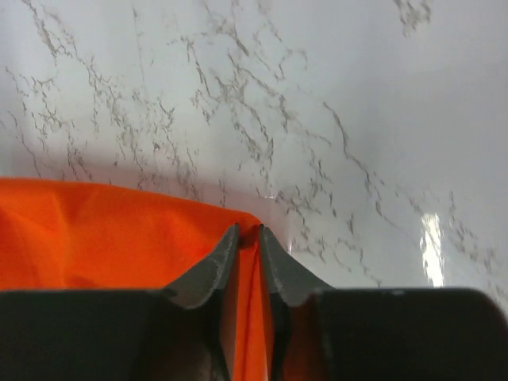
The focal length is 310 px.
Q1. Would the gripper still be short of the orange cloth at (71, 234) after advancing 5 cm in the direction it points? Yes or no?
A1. no

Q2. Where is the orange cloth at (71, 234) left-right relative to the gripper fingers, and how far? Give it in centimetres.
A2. 11 cm to the left

